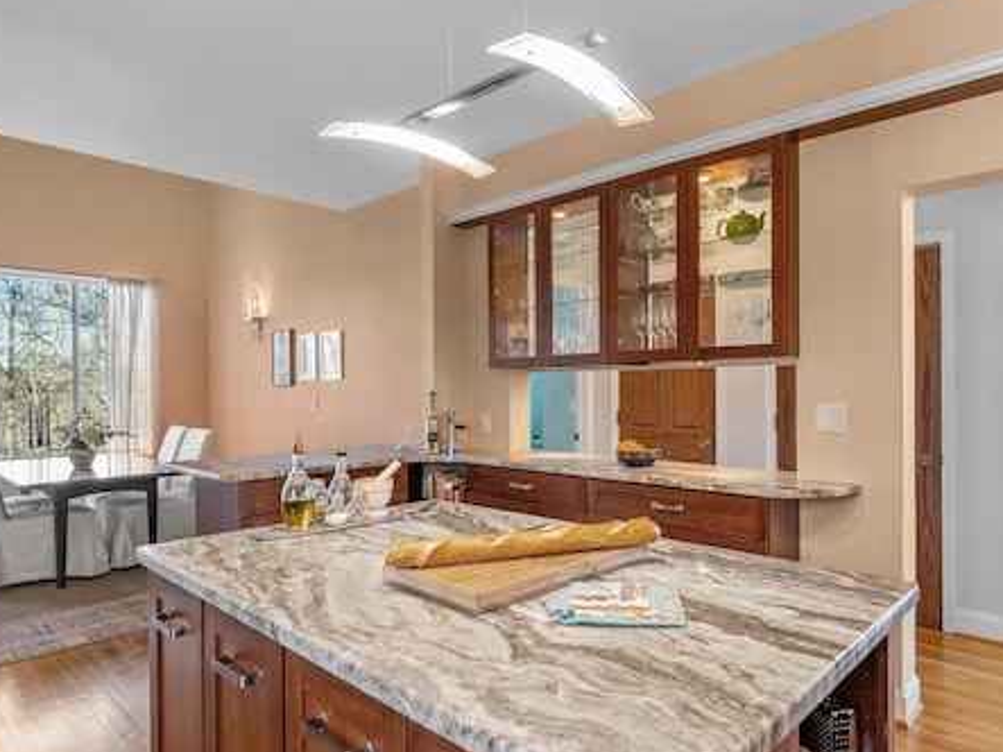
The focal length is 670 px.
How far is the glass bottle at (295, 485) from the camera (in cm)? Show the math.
Edges: (297, 440), (297, 530)
Real size ~ 23.7 cm
Size in the image = 530 - 440 = 90 px
Depth = focal length * real size / size in the image = 670 * 23.7 / 90 = 176.4 cm
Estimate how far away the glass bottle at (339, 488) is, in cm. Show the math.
Edges: (339, 452), (339, 524)
Real size ~ 20.0 cm
Size in the image = 524 - 452 = 72 px
Depth = focal length * real size / size in the image = 670 * 20.0 / 72 = 186.1 cm
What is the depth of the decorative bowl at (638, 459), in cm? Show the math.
Edges: (617, 459), (660, 457)
Real size ~ 20.3 cm
Size in the image = sqrt((660 - 617)**2 + (459 - 457)**2) = 43 px
Depth = focal length * real size / size in the image = 670 * 20.3 / 43 = 316.3 cm
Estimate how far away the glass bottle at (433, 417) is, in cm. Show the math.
Edges: (433, 390), (433, 452)
Real size ~ 37.0 cm
Size in the image = 452 - 390 = 62 px
Depth = focal length * real size / size in the image = 670 * 37.0 / 62 = 399.8 cm
